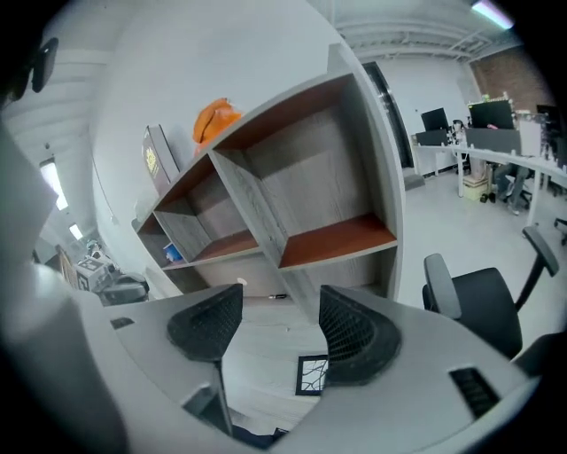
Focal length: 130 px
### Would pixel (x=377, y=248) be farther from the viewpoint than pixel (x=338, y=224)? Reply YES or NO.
NO.

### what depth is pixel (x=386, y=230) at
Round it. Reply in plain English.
About 0.23 meters.

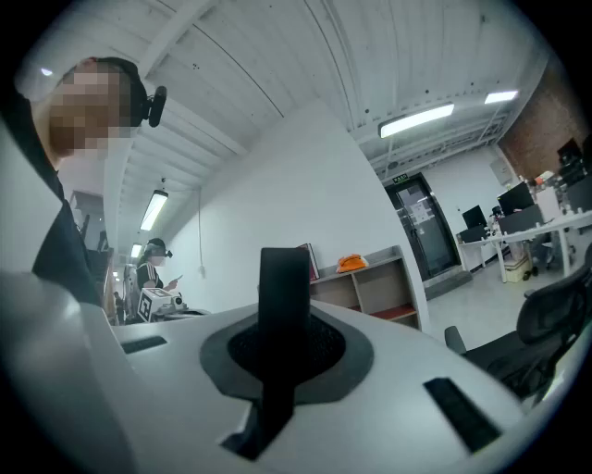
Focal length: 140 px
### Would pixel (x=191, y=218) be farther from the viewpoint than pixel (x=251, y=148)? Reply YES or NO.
YES.

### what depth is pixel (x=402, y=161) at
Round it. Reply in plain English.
About 2.49 meters.

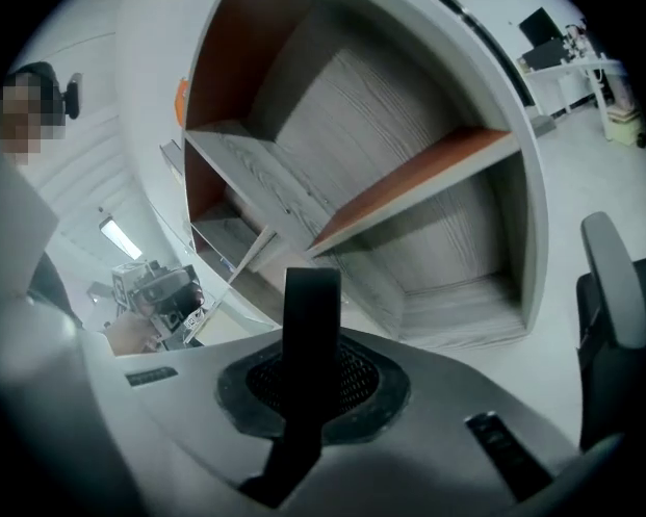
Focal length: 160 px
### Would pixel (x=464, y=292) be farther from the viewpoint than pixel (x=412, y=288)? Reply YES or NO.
NO.

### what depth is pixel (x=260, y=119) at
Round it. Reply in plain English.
About 0.22 meters.

